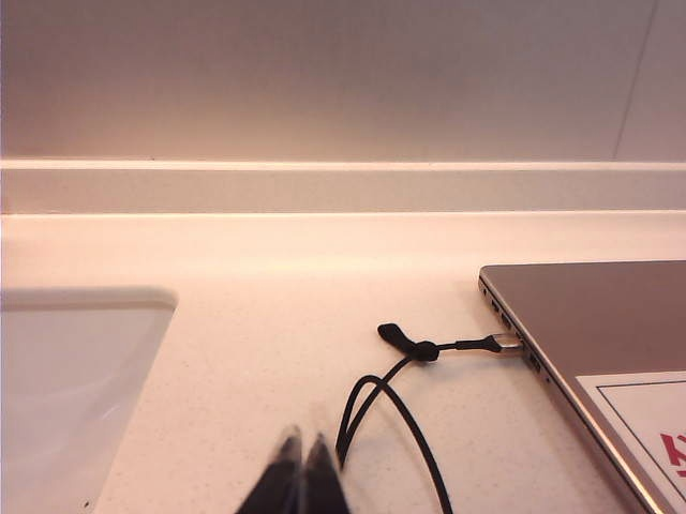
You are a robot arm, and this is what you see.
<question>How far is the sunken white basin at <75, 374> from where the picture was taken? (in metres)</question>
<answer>0.288 metres</answer>
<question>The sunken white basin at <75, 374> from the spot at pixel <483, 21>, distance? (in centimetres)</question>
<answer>44.5 centimetres</answer>
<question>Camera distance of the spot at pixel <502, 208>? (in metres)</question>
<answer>0.539 metres</answer>
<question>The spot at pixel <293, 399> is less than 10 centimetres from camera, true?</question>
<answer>nope</answer>
